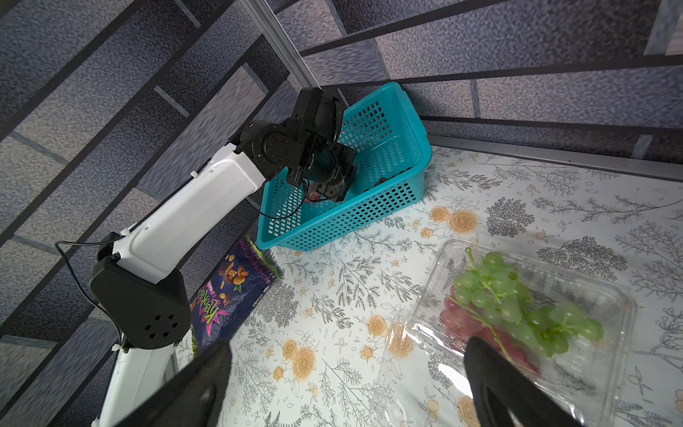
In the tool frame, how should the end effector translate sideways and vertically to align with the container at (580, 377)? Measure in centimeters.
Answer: Move the gripper 23.5 centimeters to the right and 15.4 centimeters down.
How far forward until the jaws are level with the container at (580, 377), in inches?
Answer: I'd say 3.4 inches.
